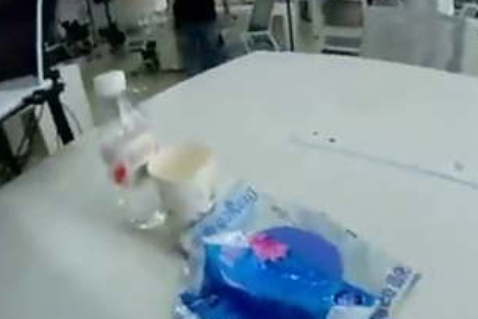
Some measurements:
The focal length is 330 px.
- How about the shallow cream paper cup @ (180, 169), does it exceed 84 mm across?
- No
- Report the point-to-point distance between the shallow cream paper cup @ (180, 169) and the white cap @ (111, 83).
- About 110 mm
